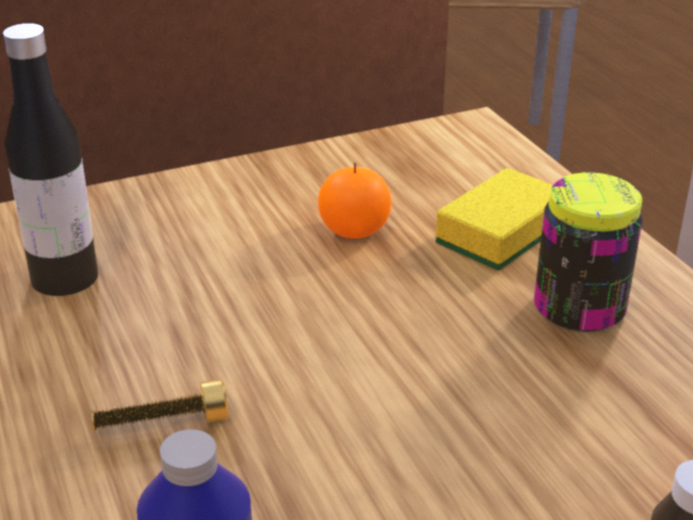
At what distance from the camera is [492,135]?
119.9 centimetres

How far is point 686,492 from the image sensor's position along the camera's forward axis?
59.1cm

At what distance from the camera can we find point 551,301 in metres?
0.896

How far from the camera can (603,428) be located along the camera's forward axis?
0.804m

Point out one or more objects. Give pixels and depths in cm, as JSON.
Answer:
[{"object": "bolt", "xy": [202, 402], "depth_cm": 79.4}, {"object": "jar", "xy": [588, 251], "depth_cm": 85.3}, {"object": "bottle", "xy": [46, 173], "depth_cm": 87.6}, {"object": "sponge", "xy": [495, 219], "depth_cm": 98.3}]

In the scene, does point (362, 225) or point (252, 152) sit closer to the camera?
point (362, 225)

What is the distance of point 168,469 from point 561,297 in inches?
16.44

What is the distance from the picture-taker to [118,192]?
109.4cm

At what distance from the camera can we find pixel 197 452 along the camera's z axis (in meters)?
0.580

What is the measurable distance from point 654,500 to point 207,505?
32.6 cm

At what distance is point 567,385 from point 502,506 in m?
0.142

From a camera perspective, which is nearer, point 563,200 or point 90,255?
point 563,200

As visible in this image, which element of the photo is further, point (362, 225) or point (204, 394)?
point (362, 225)

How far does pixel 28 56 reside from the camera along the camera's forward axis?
836 millimetres

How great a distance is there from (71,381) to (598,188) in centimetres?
44.2

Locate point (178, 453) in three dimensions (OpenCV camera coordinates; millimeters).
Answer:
(-89, 103, 579)

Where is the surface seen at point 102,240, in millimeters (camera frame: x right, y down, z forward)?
(-229, -18, 1017)

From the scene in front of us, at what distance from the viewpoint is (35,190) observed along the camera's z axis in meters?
0.883
